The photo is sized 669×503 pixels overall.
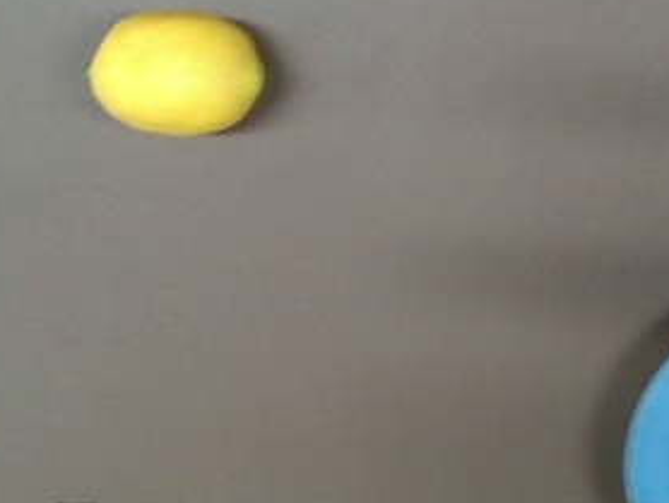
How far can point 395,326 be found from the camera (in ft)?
1.749

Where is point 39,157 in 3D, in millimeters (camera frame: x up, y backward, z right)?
(53, -534, -162)

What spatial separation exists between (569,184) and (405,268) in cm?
10.2

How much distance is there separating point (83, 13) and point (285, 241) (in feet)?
0.537

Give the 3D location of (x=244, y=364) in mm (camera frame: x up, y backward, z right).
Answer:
(-65, -550, -51)

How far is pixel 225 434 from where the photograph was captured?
1.846 ft

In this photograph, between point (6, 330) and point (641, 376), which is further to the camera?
point (6, 330)

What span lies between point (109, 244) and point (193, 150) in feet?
0.242

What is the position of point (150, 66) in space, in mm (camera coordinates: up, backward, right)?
(90, -460, -88)

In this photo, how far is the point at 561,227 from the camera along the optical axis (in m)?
0.507

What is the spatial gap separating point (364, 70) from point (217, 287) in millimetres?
148

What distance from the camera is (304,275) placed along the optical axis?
1.747 feet

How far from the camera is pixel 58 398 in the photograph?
569 millimetres

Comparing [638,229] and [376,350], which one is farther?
[376,350]

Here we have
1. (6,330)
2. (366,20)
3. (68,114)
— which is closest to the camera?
(366,20)

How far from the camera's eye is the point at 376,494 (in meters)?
0.560

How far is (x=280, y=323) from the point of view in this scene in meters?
0.541

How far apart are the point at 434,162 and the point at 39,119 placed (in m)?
0.218

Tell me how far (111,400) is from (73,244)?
0.313 feet

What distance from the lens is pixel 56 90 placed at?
523 mm

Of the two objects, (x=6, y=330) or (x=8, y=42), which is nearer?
(x=8, y=42)

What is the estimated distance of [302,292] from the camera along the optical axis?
535mm

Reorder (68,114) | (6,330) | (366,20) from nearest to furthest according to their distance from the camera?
1. (366,20)
2. (68,114)
3. (6,330)
